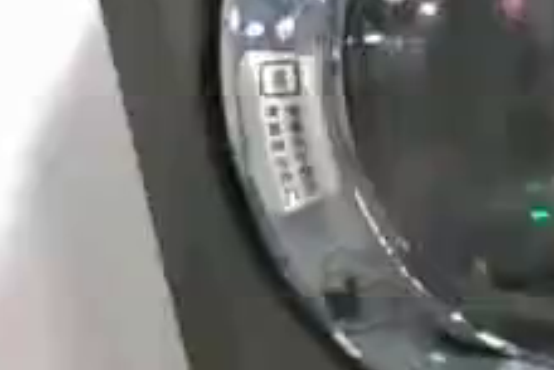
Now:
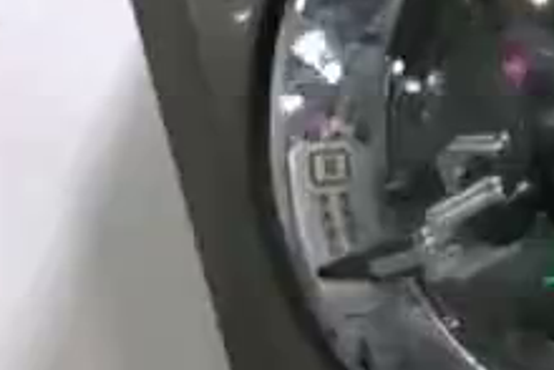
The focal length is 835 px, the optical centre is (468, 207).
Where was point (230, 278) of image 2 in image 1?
[172, 200]
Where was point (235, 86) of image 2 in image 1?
out of view
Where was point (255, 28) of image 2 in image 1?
out of view
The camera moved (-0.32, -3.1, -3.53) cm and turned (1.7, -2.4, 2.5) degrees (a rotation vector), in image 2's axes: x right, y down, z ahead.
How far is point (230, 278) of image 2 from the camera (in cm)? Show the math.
Match in image 1: (172, 200)
Lens distortion: small
With the camera's turn undone = (172, 200) rotated by (-1.7, 2.4, -2.5) degrees = (211, 237)
Shift in y = 237 − 278 = -41 px
Pixels from centre = 237 − 207 = 30 px
Depth = (focal length × move down − pixels from centre × move ahead) ÷ shift = (835 × (-3.1) − 30 × (-3.53)) ÷ (-41) = (-2588.5 − (-105.9)) ÷ (-41) = -2482.6 ÷ (-41) = 60.6 cm
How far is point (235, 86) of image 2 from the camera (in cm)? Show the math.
Match in image 1: out of view, so can't triangulate
Estimated depth ≈ 57.9 cm
